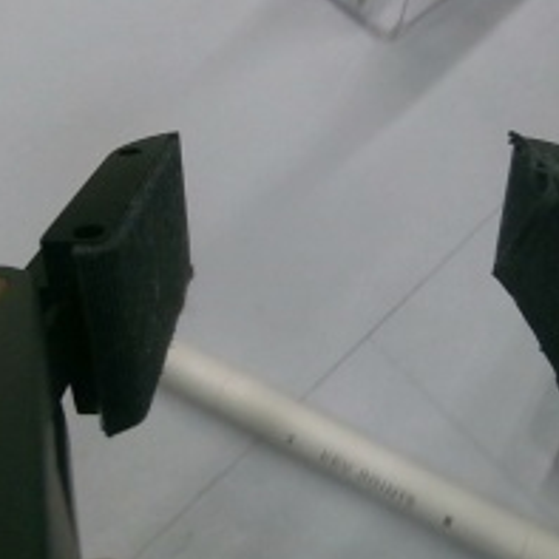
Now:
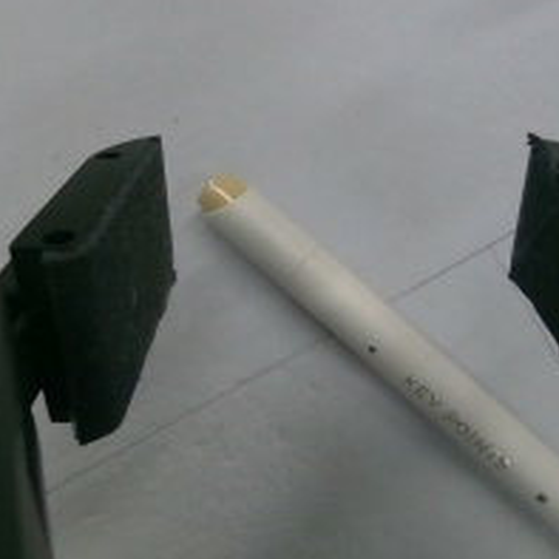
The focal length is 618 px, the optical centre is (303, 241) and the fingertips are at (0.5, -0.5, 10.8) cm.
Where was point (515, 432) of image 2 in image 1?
[417, 475]
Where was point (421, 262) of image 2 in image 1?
[319, 362]
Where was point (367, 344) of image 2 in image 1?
[286, 437]
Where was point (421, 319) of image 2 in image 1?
[328, 405]
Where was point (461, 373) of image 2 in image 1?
[366, 440]
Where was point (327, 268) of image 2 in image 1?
[243, 386]
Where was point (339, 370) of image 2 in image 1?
[273, 464]
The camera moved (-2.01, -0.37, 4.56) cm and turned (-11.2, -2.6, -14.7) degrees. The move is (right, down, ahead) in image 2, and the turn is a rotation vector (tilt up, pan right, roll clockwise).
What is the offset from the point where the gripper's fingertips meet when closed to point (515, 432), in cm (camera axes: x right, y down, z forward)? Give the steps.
Same point in image 1: (417, 475)
Lens distortion: small
With the camera's turn undone = (417, 475) rotated by (11.2, 2.6, 14.7) degrees = (393, 370)
Disparity in x = 393 − 515 = -122 px
Pixels from centre = 393 − 303 = 90 px
Depth = (focal length × move right − pixels from centre × move ahead) / disparity = (618 × (-2.01) − 90 × 4.56) / (-122) = (-1242.18 − 410.4) / (-122) = -1652.58 / (-122) = 13.5 cm
Right of the camera = (x − centre x) × depth / focal length = (515 − 303) × 13.5 / 618 = 4.6 cm
Down from the camera = (y − centre y) × depth / focal length = (432 − 241) × 13.5 / 618 = 4.2 cm
From the fingertips = (right, down, depth) − fingertips = (4.6, 4.2, 13.5) − (0.5, -0.5, 10.8) = (4.1, 4.7, 2.7) cm
Between the fingers? no
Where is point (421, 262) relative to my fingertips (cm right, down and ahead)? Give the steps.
Same point in image 1: (319, 362)
Lens distortion: small
With the camera's turn undone = (319, 362) rotated by (11.2, 2.6, 14.7) degrees = (331, 245)
Disparity in x = 331 − 421 = -90 px
Pixels from centre = 331 − 303 = 28 px
Depth = (focal length × move right − pixels from centre × move ahead) / disparity = (618 × (-2.01) − 28 × 4.56) / (-90) = (-1242.18 − 127.68) / (-90) = -1369.86 / (-90) = 15.2 cm
Right of the camera = (x − centre x) × depth / focal length = (421 − 303) × 15.2 / 618 = 2.9 cm
Down from the camera = (y − centre y) × depth / focal length = (262 − 241) × 15.2 / 618 = 0.5 cm
From the fingertips = (right, down, depth) − fingertips = (2.9, 0.5, 15.2) − (0.5, -0.5, 10.8) = (2.4, 1.0, 4.4) cm
Between the fingers? no
